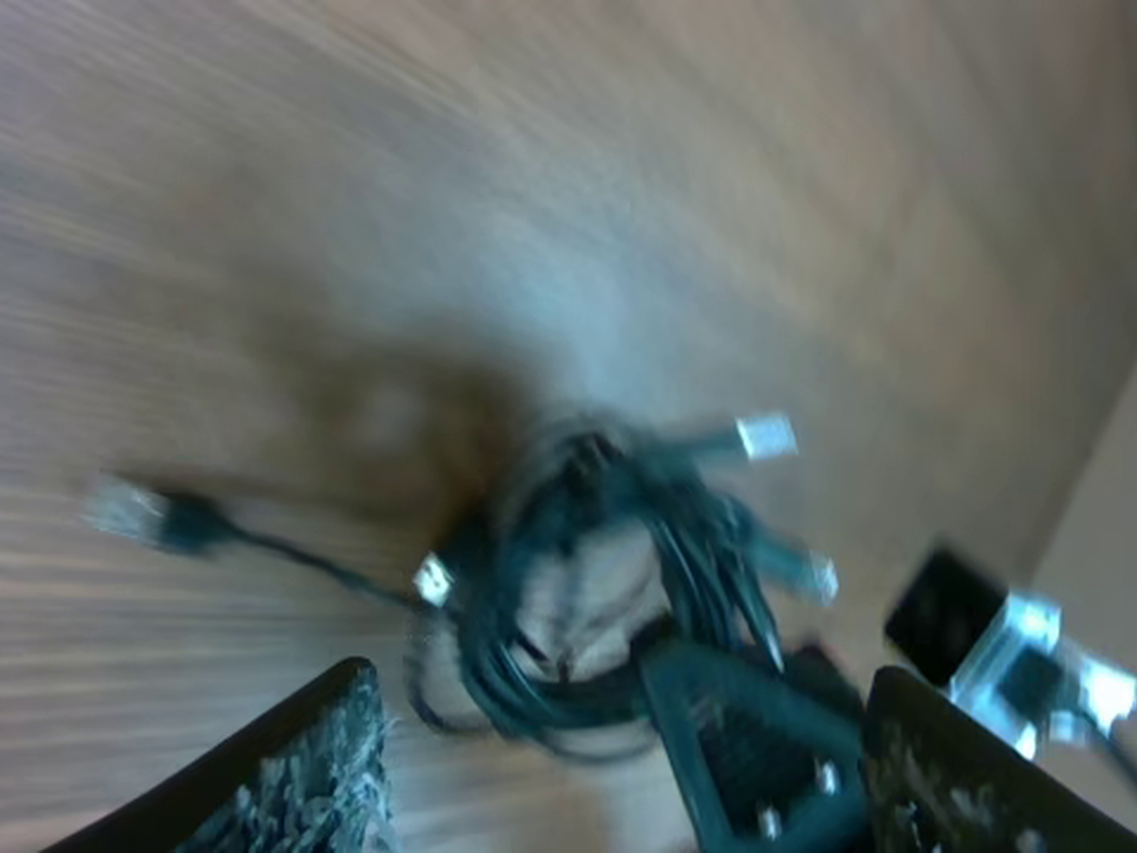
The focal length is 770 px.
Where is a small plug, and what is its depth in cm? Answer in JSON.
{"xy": [174, 522], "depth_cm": 20.4}
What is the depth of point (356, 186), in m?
0.20
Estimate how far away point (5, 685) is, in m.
0.19
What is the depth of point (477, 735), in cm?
31.7
